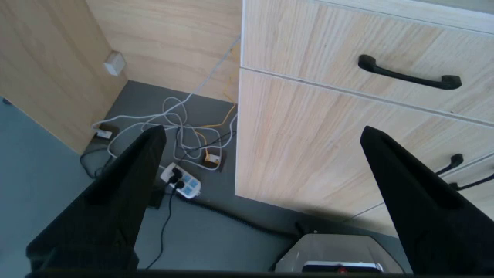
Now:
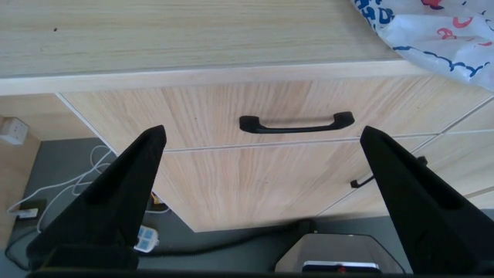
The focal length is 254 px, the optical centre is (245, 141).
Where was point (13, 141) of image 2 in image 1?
[111, 71]
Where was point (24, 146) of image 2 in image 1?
[117, 78]
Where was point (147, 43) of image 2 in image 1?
out of view
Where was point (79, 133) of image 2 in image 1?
[163, 82]
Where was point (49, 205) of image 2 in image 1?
[120, 133]
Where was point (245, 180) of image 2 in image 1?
[320, 137]
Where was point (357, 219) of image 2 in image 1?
[392, 237]
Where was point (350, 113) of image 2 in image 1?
[458, 78]
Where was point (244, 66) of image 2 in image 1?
out of view
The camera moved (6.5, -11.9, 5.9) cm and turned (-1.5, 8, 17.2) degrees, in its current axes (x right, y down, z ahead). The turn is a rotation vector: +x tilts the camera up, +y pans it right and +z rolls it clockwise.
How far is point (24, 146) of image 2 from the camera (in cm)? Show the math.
Same point in image 1: (117, 78)
Lens distortion: small
Without the rotation = (117, 78) rotated by (1.5, -8, -17.2) degrees = (53, 115)
Parallax in y = 115 − 146 = -31 px
Pixels from centre = 115 − 141 = -26 px
Depth = (focal length × move down − pixels from centre × move ahead) / parallax = (254 × (-11.9) − (-26) × 5.9) / (-31) = (-3022.6 − (-153.4)) / (-31) = -2869.2 / (-31) = 92.6 cm
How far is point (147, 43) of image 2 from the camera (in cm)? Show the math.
Same point in image 1: out of view, so can't triangulate
Depth by eye ≈ 19.8 cm
